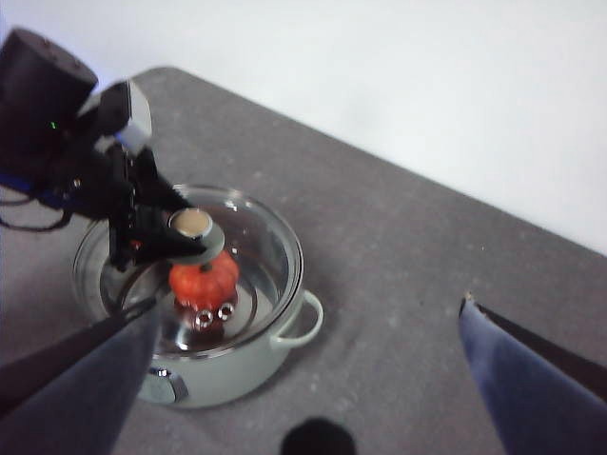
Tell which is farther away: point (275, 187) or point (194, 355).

Point (275, 187)

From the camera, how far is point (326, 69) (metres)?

0.828 m

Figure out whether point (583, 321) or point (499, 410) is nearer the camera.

Point (499, 410)

